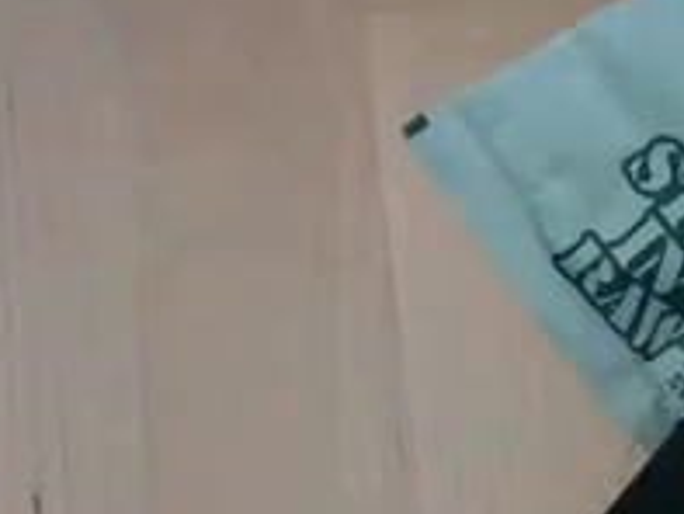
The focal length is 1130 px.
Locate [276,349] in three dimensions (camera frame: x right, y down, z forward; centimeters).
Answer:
(-1.0, 1.6, 20.0)

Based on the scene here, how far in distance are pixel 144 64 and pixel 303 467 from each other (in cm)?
8.5

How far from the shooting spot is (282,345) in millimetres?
199

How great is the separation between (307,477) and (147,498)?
0.027 metres

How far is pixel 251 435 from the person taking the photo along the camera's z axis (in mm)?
196

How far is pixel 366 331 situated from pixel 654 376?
0.097m

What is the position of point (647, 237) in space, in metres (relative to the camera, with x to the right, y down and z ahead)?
(0.028, -0.002, 0.101)

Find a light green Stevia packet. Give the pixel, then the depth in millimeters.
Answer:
[630,230], 101 millimeters

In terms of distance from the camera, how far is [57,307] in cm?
21.4

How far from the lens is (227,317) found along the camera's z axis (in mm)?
204

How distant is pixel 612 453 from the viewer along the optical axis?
0.580ft

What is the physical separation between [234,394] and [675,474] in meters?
0.122

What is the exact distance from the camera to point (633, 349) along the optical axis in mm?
102

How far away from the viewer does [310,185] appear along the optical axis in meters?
0.208

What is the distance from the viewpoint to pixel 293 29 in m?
0.220
